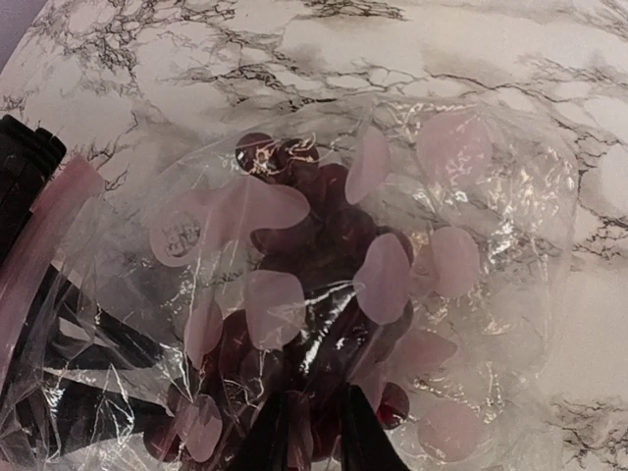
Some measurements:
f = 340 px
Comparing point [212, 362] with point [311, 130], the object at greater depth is point [311, 130].
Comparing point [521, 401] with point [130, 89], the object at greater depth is point [130, 89].
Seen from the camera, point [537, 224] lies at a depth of fourteen centimetres.
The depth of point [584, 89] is fourteen centimetres.
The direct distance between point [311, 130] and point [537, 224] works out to thirteen centimetres.
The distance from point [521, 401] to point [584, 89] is eighteen centimetres.
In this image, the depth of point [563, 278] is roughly thirteen centimetres.
